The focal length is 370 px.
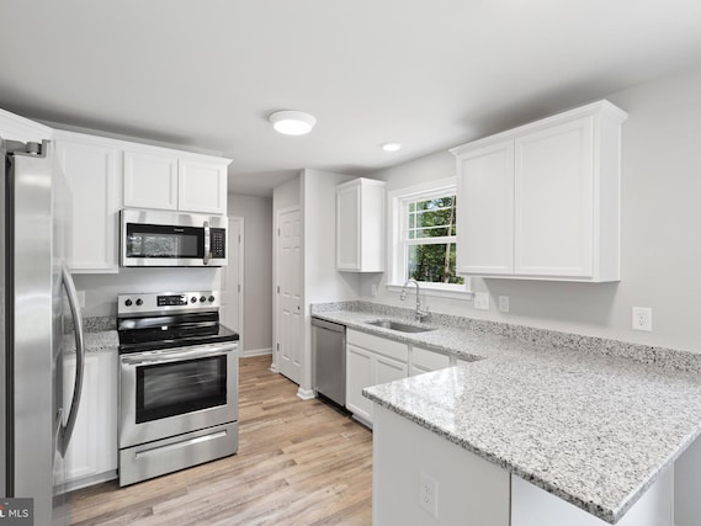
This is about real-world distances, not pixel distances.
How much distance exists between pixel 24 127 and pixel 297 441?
2.76m

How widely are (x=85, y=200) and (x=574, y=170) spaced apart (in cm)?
308

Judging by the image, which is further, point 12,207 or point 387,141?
point 387,141

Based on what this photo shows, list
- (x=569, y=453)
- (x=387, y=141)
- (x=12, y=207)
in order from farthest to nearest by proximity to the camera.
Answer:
(x=387, y=141), (x=569, y=453), (x=12, y=207)

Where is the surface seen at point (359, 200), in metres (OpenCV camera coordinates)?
(0.08, -0.63, 3.73)

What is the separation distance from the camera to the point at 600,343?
220 cm

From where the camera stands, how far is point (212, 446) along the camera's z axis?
259cm

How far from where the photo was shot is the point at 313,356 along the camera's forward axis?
382 cm

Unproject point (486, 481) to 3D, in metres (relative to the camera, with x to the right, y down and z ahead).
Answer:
(0.39, 0.63, 1.09)

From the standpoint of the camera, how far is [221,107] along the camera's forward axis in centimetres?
236

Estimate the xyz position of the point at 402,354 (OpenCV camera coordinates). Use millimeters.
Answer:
(381, 677, 2757)

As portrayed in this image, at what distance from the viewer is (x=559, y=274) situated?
84.4 inches

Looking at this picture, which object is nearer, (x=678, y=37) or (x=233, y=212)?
(x=678, y=37)

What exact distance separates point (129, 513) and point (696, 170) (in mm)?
3503

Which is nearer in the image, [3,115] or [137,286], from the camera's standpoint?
[3,115]

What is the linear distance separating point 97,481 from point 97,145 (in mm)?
2214

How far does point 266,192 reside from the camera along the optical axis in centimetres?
517

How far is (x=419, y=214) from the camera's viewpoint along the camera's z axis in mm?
3704

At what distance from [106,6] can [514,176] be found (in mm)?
2232

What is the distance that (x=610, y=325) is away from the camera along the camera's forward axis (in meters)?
2.18

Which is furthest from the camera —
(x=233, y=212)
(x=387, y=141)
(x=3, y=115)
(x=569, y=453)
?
(x=233, y=212)

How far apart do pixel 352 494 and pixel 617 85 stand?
9.23ft

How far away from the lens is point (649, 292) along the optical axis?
6.69ft
